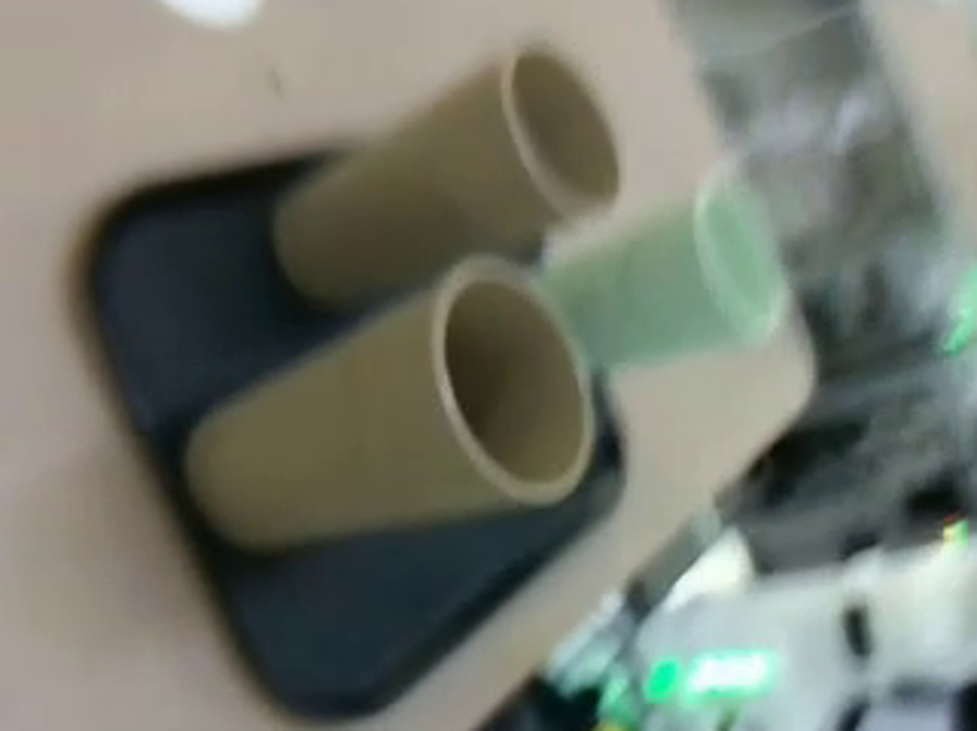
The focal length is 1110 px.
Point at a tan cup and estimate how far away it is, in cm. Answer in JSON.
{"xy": [442, 409], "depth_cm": 36.5}
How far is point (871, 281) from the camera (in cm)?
231.5
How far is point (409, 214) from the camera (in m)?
0.482
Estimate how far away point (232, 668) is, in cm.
46.0
